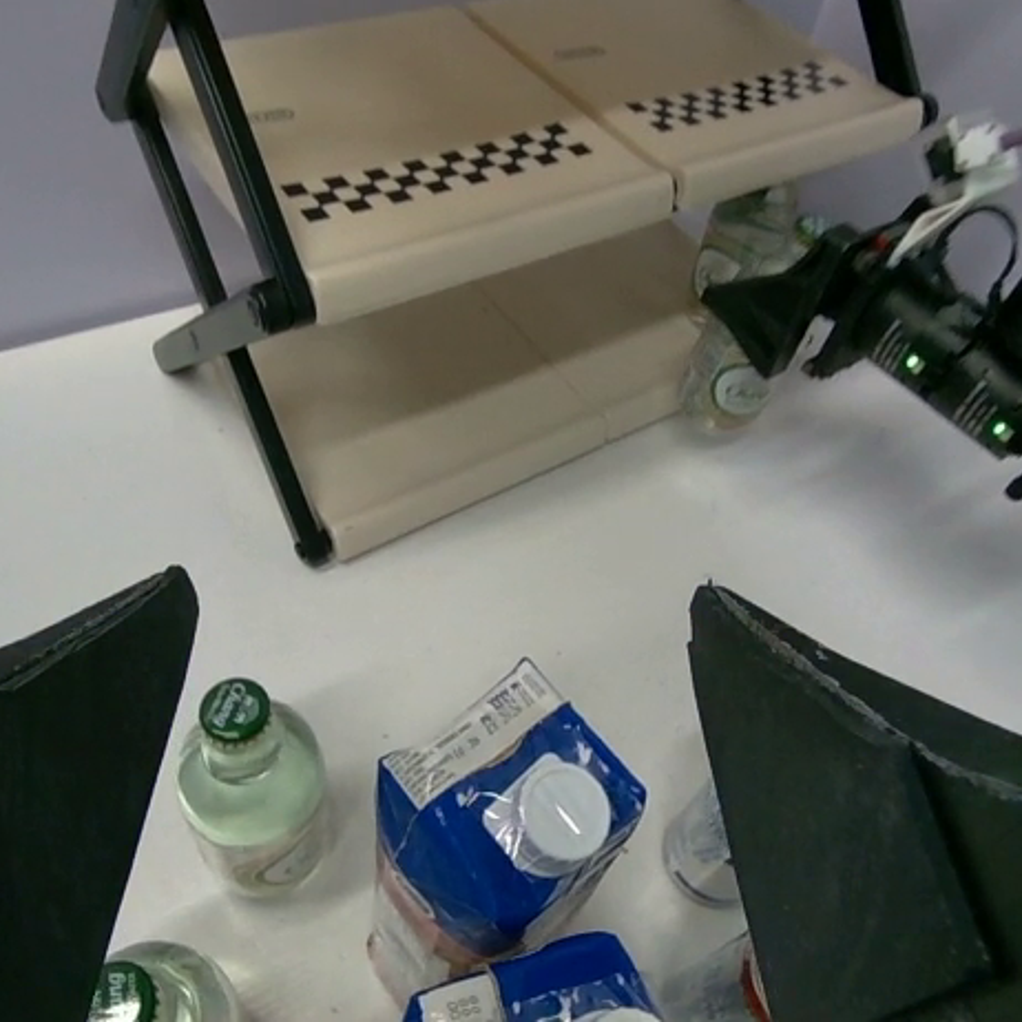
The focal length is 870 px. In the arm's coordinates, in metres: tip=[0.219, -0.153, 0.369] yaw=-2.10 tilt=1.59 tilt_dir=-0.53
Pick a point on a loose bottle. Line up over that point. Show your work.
Loose bottle: pixel (246, 768)
Where the gripper would land: (376, 1008)
Offset right in the image ≈ -0.061 m
Offset up in the image ≈ 0.058 m
Image right, in the arm's axes = (cos(yaw), sin(yaw)) = (cos(-2.10), sin(-2.10)) = (-0.505, -0.863)
Image up, in the arm's axes = (-sin(yaw), cos(yaw)) = (0.863, -0.505)
Move = offset right × image right + offset up × image up = -0.061 × (-0.505, -0.863) + 0.058 × (0.863, -0.505) = (0.081, 0.023) m
Goal = tip + move = (0.219, -0.153) + (0.081, 0.023) = (0.300, -0.130) m
Distance to move = √(0.081² + 0.023²) = 0.084 m
Lined up before moving (within 0.02 m)? 0.084 ≥ 0.02, so no
